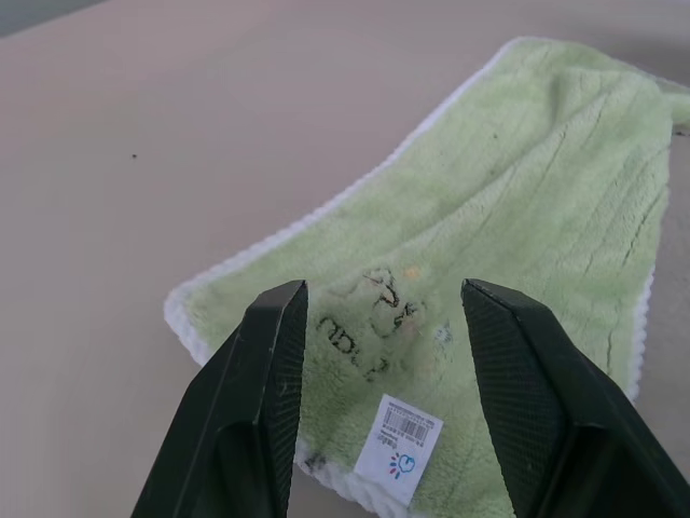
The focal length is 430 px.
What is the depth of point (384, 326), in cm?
15.0
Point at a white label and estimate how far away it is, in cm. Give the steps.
Location: (400, 437)
Edges: (380, 486), (414, 407)
Apparent span = √((414 − 380)² + (486 − 407)²) = 86 px
Actual span ≈ 2.6 cm
Depth = focal length × actual span ÷ apparent span = 430 × 2.6 ÷ 86 = 13.0 cm
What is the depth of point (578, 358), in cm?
6.6
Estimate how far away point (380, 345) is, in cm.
14.8
